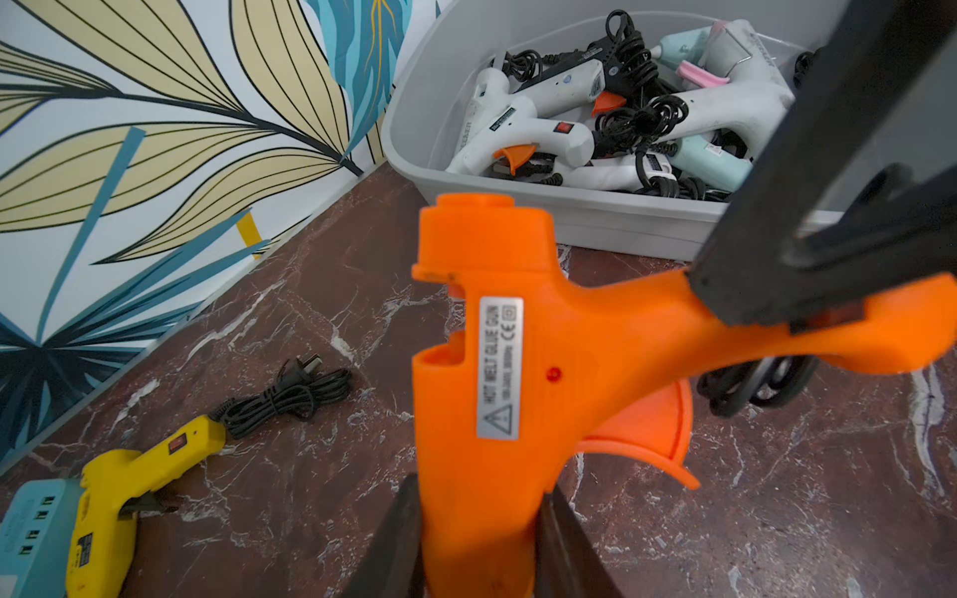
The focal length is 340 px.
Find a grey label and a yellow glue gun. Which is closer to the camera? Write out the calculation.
Grey label: at (500, 310), depth ~ 6.6 cm
Yellow glue gun: at (124, 476), depth ~ 27.7 cm
Compare the depths: 6.6 < 27.7
Closer to the camera: grey label
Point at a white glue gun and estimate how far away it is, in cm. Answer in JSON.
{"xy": [745, 106], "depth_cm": 29.4}
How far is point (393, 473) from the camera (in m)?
0.27
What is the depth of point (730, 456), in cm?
23.9
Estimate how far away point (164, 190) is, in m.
0.33
